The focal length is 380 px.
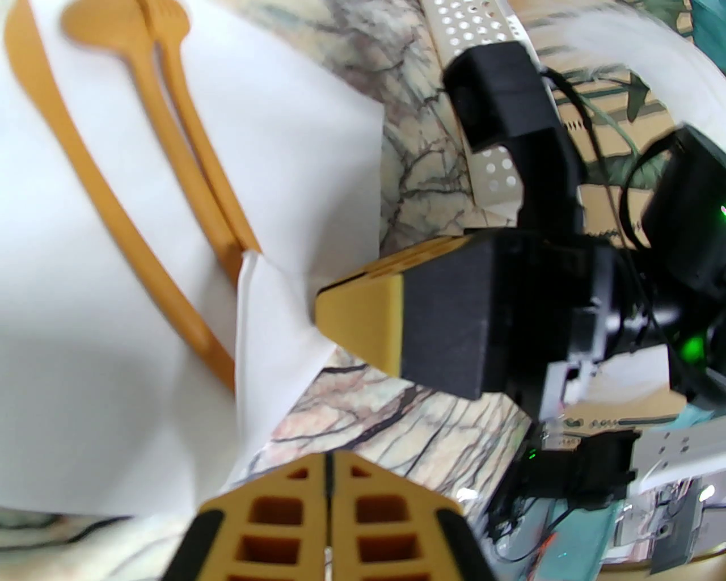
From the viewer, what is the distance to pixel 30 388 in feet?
0.24

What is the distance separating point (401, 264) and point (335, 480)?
8.4cm

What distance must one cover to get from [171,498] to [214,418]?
0.03 meters

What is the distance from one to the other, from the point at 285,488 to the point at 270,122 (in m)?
0.14

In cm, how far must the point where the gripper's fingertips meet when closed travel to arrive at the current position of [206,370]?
4.6

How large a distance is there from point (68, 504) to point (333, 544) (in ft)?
0.27

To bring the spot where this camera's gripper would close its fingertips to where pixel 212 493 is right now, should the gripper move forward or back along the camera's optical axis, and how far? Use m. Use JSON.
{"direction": "forward", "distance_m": 0.018}

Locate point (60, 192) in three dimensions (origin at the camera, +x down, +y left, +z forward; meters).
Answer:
(-0.025, 0.078, 0.087)

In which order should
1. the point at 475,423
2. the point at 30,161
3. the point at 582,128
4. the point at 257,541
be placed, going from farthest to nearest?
the point at 582,128, the point at 475,423, the point at 30,161, the point at 257,541

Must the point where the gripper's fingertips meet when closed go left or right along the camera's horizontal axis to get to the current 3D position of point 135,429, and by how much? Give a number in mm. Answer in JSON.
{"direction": "left", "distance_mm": 53}

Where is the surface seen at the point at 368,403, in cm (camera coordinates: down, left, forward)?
(6.0, -1.9, 17.5)

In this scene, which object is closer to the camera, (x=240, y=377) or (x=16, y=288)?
(x=16, y=288)

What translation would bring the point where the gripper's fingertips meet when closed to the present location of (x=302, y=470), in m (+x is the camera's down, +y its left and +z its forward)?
(-0.002, 0.001, -0.014)

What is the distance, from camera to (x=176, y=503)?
0.10m

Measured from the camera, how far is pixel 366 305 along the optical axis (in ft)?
0.43

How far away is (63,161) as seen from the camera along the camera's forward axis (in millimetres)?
87

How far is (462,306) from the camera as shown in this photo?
12.2 centimetres

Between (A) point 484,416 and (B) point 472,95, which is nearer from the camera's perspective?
(B) point 472,95

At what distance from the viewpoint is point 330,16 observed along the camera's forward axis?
7.50 inches

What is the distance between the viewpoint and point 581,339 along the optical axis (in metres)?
0.10

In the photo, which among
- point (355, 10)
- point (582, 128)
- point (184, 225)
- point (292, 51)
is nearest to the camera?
point (184, 225)

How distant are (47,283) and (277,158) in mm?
101

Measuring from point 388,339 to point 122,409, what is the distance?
3.48 inches

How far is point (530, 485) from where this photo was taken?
321mm

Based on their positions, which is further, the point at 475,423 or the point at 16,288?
the point at 475,423

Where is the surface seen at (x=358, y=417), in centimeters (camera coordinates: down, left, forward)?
(6.4, -1.4, 16.8)

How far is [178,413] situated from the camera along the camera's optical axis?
0.354 ft
